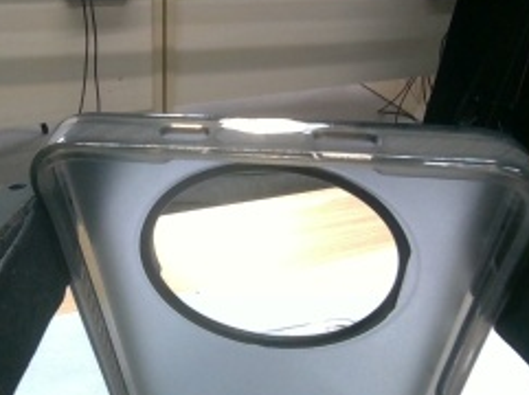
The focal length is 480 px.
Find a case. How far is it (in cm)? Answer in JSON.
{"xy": [369, 369], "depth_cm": 9.0}
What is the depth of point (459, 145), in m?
0.07
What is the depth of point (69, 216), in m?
0.08
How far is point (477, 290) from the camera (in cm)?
7.6
